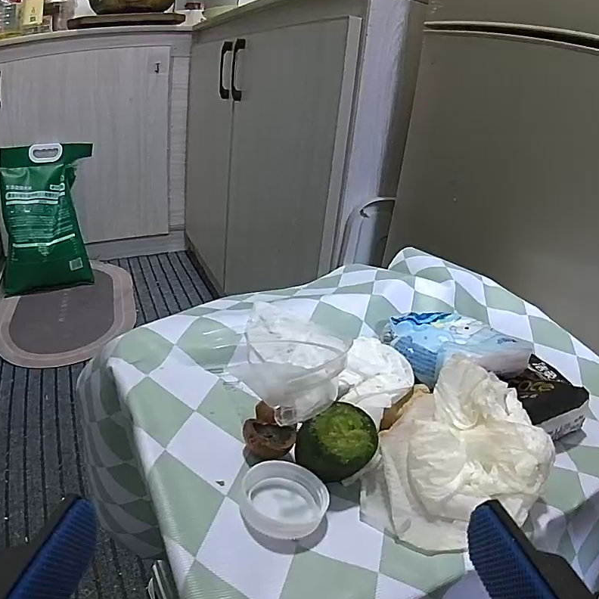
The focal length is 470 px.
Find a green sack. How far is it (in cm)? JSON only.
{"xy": [44, 216], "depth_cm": 109.4}
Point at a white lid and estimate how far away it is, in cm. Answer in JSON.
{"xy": [284, 508], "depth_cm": 16.1}
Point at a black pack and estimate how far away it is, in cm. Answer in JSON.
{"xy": [550, 393], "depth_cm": 18.9}
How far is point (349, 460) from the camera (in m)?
0.166
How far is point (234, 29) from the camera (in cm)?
77.8
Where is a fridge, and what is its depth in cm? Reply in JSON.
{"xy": [585, 170], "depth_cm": 29.7}
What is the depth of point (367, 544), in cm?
14.9
